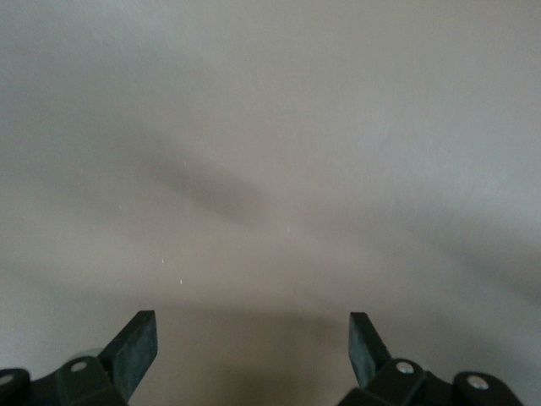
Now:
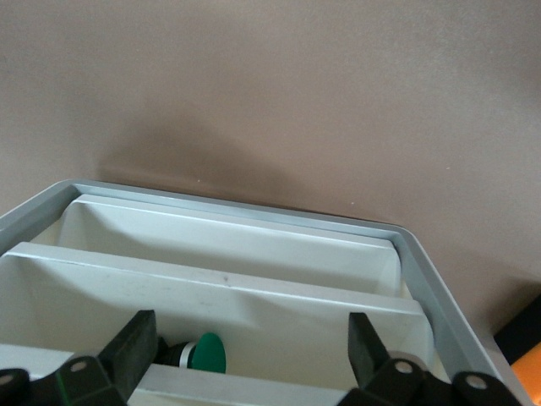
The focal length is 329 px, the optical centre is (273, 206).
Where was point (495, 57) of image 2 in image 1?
hidden
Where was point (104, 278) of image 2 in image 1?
out of view
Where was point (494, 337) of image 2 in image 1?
out of view
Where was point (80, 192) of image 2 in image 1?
out of view
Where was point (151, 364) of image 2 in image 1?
on the gripper
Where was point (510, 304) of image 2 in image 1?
out of view
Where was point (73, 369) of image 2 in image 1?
on the gripper
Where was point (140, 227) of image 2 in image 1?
out of view
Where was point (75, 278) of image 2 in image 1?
out of view
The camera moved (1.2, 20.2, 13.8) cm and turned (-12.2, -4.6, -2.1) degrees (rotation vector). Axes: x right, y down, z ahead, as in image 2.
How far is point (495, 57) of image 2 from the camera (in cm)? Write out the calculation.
In image 1: hidden, so can't triangulate
Depth ≈ 20.6 cm
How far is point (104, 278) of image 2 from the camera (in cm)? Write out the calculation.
In image 1: out of view, so can't triangulate
Depth ≈ 19.5 cm
